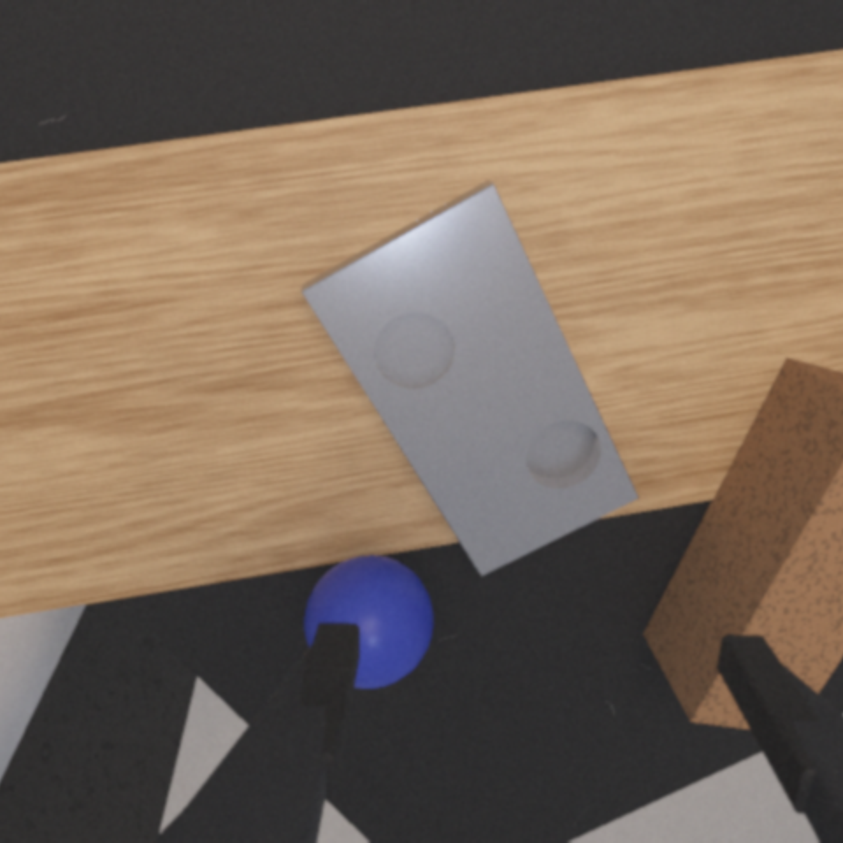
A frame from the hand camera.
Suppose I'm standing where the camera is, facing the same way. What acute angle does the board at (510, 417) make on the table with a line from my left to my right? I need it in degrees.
about 62°

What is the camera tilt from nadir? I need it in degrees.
about 26°

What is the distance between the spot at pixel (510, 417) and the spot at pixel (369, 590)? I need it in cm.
about 10 centimeters

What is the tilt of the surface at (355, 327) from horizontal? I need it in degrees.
about 0°

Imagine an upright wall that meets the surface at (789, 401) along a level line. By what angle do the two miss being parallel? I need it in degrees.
about 0°

